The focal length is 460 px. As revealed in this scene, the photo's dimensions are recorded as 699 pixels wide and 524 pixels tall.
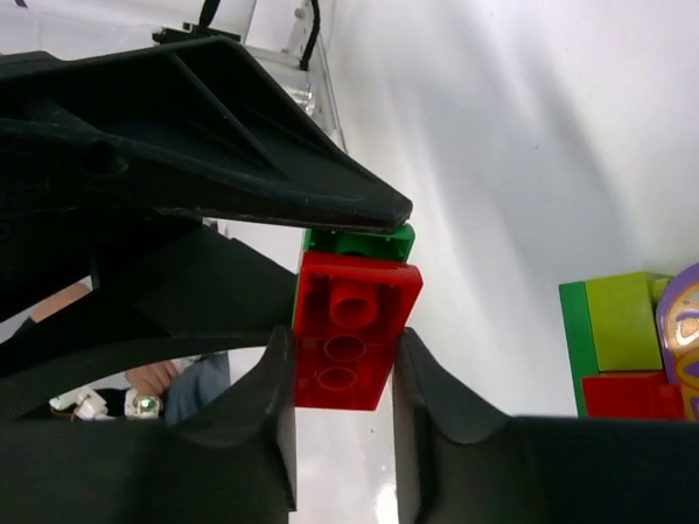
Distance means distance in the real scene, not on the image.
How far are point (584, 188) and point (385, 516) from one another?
0.30 m

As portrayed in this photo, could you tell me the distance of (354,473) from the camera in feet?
1.37

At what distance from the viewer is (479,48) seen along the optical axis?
28.2 centimetres

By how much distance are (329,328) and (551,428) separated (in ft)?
0.30

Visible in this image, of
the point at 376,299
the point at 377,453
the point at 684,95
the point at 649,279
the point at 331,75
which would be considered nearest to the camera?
the point at 376,299

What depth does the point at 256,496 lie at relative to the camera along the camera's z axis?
8.1 centimetres

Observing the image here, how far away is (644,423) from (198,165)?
0.338ft

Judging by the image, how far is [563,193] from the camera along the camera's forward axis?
22.5 centimetres

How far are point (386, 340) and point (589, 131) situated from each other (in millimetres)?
153

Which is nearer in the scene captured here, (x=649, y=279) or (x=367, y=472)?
(x=649, y=279)

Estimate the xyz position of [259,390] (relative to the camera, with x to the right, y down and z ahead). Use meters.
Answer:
(-0.018, 0.026, 0.092)

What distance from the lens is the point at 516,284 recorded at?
0.25 metres

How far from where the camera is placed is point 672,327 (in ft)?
0.45

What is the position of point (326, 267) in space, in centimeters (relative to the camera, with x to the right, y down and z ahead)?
(-0.6, 0.2, 11.8)

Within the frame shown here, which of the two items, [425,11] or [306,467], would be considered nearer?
[425,11]

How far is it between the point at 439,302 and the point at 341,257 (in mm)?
202

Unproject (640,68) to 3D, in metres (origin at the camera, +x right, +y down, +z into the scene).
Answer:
(0.122, -0.082, 0.191)

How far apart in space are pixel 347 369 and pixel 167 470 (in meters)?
0.10

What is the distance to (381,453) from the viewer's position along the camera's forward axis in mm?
375

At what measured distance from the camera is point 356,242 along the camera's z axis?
136 millimetres

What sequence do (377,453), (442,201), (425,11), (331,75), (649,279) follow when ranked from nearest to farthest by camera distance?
(649,279) < (442,201) < (425,11) < (377,453) < (331,75)

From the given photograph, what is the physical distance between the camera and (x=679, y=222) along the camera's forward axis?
175 mm

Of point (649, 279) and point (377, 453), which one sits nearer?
point (649, 279)
